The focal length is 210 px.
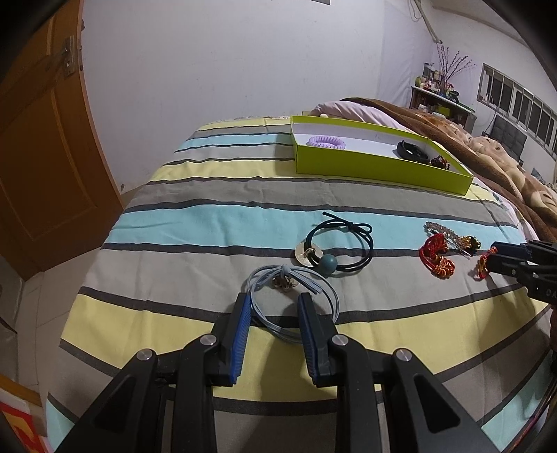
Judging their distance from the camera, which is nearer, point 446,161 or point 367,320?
point 367,320

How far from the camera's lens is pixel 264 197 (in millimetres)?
199

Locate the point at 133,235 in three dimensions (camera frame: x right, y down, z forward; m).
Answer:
(-0.133, -0.008, 0.166)

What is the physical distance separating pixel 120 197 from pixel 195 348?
1.00 m

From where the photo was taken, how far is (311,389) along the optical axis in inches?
3.64

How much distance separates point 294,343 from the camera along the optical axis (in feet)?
0.36

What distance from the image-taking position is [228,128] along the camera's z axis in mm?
360

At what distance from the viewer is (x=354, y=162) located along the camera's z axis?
0.713ft

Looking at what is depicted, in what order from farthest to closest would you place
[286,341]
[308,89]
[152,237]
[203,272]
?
[308,89] → [152,237] → [203,272] → [286,341]

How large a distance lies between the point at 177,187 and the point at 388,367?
242mm

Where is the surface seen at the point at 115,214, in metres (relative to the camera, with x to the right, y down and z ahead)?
(-0.729, -0.132, 0.763)

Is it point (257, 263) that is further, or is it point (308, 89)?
point (308, 89)

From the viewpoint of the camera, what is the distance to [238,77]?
923mm

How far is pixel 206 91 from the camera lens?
901mm

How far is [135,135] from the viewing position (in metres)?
0.86

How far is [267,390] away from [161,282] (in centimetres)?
10.1

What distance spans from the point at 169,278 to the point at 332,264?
0.11m
